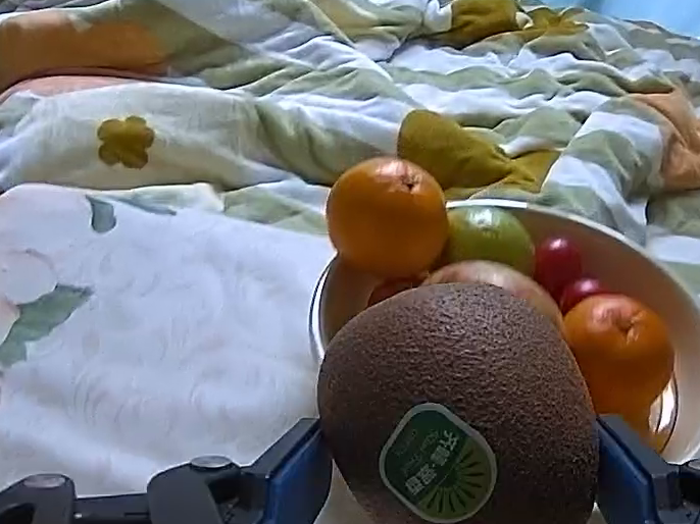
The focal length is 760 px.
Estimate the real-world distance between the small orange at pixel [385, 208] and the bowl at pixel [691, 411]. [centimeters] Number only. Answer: 17.0
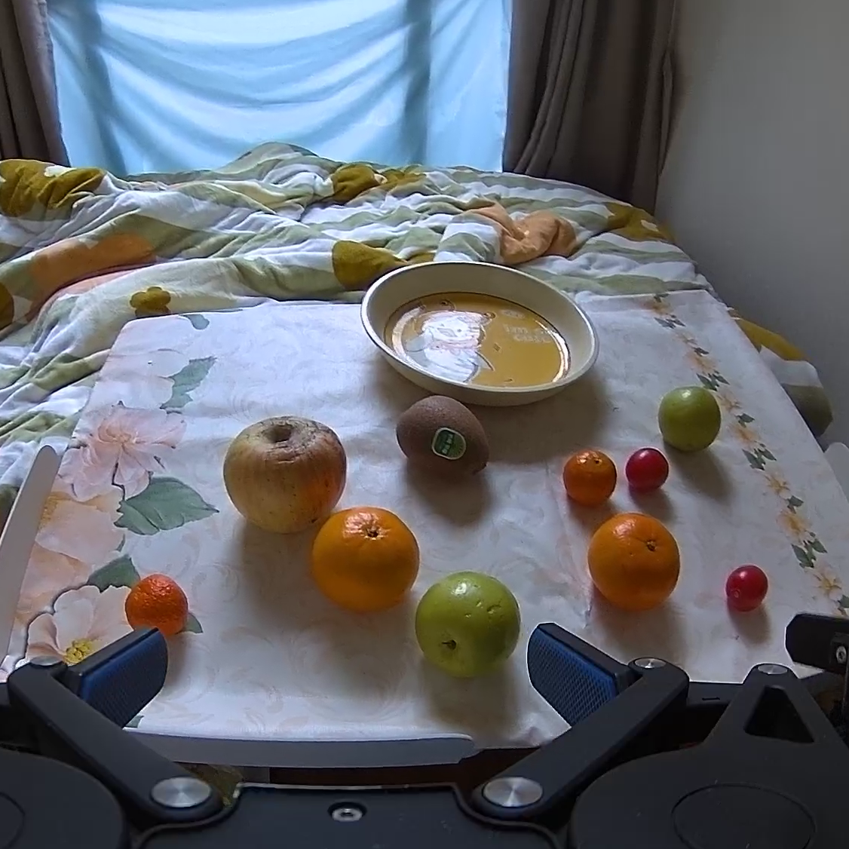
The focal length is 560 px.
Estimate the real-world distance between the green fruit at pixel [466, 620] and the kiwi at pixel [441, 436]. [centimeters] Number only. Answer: 13.2
